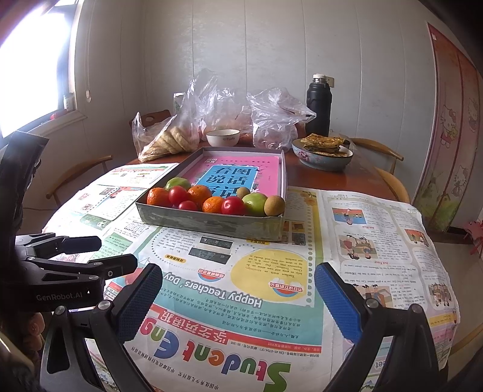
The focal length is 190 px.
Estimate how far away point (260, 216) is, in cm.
24.0
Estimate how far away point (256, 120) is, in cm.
53.5
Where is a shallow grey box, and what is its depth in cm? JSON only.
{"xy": [211, 225], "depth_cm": 24.5}
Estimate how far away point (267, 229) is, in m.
0.231
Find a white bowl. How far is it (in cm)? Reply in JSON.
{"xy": [222, 137], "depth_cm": 54.6}
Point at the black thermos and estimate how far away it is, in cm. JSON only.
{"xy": [318, 105], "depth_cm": 57.0}
